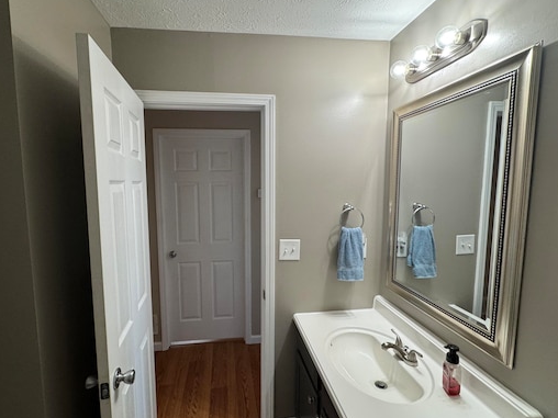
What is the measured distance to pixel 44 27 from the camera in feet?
2.71

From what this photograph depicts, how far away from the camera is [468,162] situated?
1133 millimetres

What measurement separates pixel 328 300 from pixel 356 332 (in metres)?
0.25

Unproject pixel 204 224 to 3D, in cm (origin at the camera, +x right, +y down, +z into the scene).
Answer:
(-69, 14, 257)

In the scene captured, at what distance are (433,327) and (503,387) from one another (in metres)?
0.33

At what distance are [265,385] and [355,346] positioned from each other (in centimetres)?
63

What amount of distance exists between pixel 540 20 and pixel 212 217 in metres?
2.27

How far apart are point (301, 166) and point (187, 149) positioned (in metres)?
1.28

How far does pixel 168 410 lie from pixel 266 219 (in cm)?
151

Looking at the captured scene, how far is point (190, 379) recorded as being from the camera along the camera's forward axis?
2187 millimetres

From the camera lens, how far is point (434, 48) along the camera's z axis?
1260 mm

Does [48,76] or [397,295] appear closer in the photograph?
[48,76]

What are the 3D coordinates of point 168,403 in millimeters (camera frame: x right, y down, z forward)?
(-786, 1374, 1929)

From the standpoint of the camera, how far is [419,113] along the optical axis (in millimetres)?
1396

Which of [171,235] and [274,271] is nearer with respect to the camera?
[274,271]

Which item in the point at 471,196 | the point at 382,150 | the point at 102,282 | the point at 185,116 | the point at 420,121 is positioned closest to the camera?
the point at 102,282

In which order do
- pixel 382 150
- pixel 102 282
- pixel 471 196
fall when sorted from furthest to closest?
pixel 382 150, pixel 471 196, pixel 102 282

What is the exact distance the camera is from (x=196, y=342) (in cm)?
266

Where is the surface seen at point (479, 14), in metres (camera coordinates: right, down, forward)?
(0.71, -0.69, 1.08)

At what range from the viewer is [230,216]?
2.61 meters

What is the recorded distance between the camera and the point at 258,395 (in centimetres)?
204

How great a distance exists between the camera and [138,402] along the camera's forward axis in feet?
4.03

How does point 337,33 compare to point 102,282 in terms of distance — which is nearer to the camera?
point 102,282
